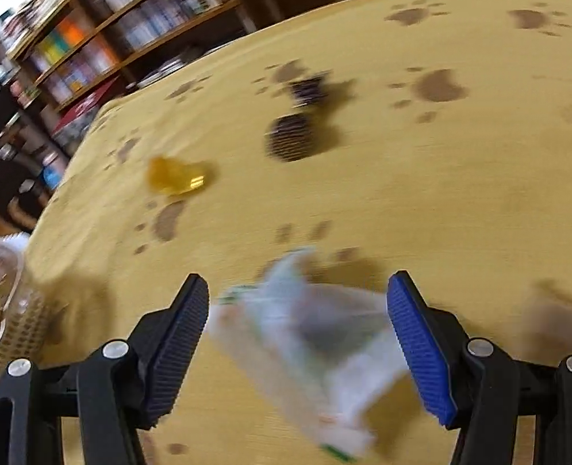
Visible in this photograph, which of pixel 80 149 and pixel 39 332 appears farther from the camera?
pixel 80 149

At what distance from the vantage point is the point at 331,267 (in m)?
0.20

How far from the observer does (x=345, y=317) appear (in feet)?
0.52

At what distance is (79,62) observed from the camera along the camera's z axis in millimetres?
1740

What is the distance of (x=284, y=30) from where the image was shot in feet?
1.36

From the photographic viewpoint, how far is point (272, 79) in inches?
13.85

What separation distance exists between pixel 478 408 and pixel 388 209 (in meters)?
0.16

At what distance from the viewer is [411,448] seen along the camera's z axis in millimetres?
131

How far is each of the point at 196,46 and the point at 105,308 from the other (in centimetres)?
182.6

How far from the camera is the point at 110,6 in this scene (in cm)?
141.4

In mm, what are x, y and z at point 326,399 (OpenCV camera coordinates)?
(17, 76, 147)

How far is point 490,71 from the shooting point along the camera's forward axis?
0.22m

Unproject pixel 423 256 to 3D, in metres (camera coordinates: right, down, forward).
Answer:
(0.073, 0.014, 0.179)

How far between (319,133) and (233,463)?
0.24 meters

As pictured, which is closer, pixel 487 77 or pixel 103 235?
pixel 487 77

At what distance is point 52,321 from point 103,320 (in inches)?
3.35

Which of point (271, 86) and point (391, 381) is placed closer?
point (391, 381)
